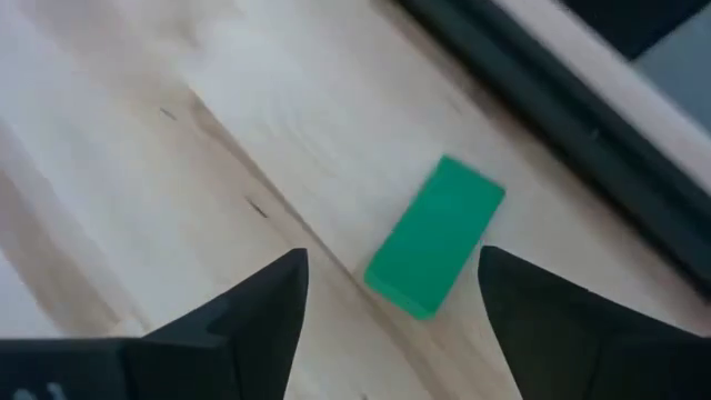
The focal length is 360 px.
**Forward gap along the gripper's axis between gripper tips and the green rectangular block? (Unit: centimeters) Digits only.**
2.6

**Is the arm lined up on the green rectangular block, give or take 3.1 cm? Answer yes or no.**
yes

